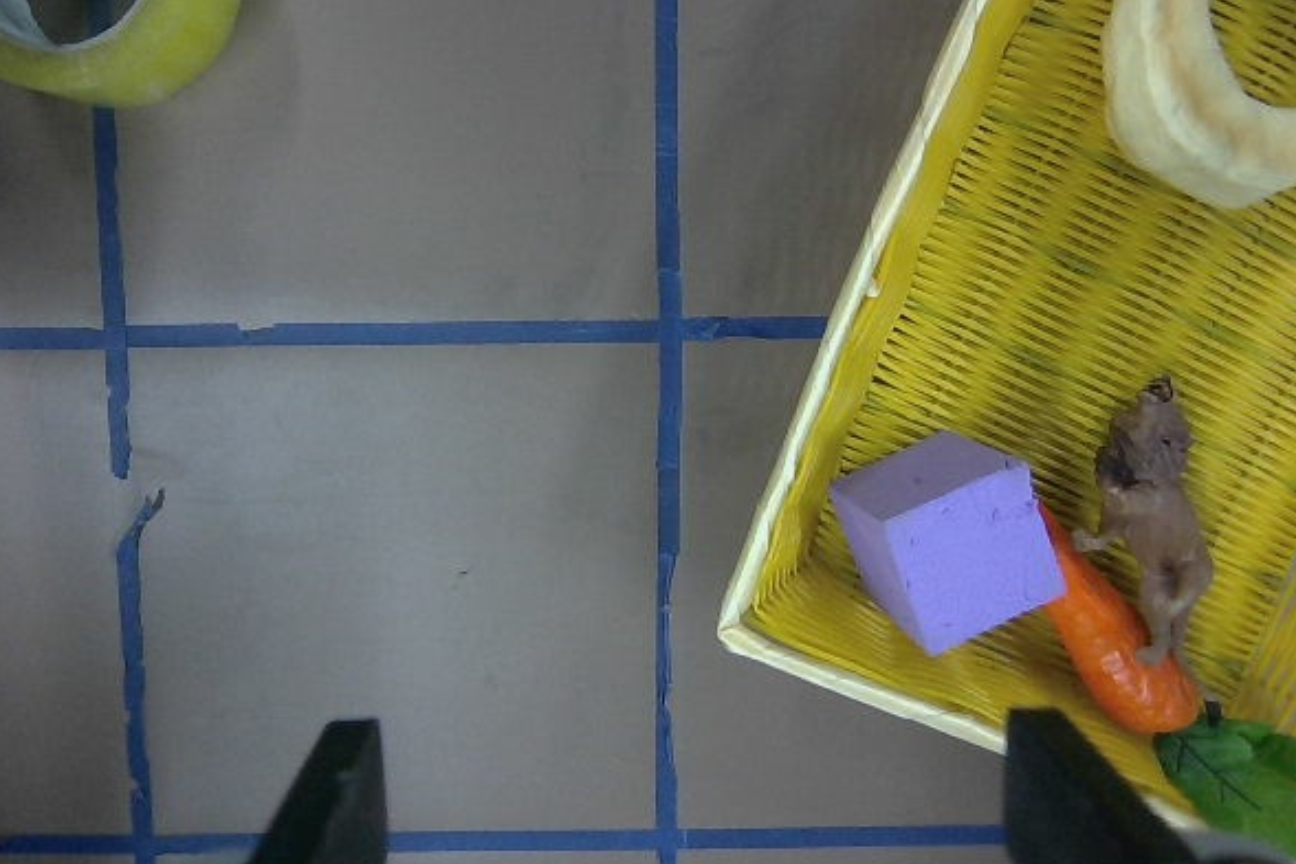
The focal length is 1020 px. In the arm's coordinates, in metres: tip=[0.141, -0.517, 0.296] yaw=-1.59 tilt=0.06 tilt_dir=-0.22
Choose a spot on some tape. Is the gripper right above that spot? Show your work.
Tape: at (170, 36)
Going straight down, the gripper lands at: (636, 471)
Offset right in the image ≈ -0.181 m
Offset up in the image ≈ 0.183 m
Image right, in the arm's axes = (cos(yaw), sin(yaw)) = (cos(-1.59), sin(-1.59)) = (-0.019, -1.000)
Image up, in the arm's axes = (-sin(yaw), cos(yaw)) = (1.000, -0.019)
Move = offset right × image right + offset up × image up = -0.181 × (-0.019, -1.000) + 0.183 × (1.000, -0.019) = (0.186, 0.178) m
New position = tip + move = (0.141, -0.517) + (0.186, 0.178) = (0.327, -0.339) m
Length of the move = √(0.186² + 0.178²) = 0.257 m
Lined up (within 0.02 m)? 0.257 ≥ 0.02, so no
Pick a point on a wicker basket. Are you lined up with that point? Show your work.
Wicker basket: at (1035, 278)
Going straight down, the gripper lands at: (636, 471)
Offset right in the image ≈ 0.173 m
Offset up in the image ≈ 0.082 m
Image right, in the arm's axes = (cos(yaw), sin(yaw)) = (cos(-1.59), sin(-1.59)) = (-0.019, -1.000)
Image up, in the arm's axes = (-sin(yaw), cos(yaw)) = (1.000, -0.019)
Move = offset right × image right + offset up × image up = 0.173 × (-0.019, -1.000) + 0.082 × (1.000, -0.019) = (0.079, -0.175) m
New position = tip + move = (0.141, -0.517) + (0.079, -0.175) = (0.220, -0.692) m
Length of the move = √(0.079² + (-0.175)²) = 0.192 m
Lined up (within 0.02 m)? 0.192 ≥ 0.02, so no
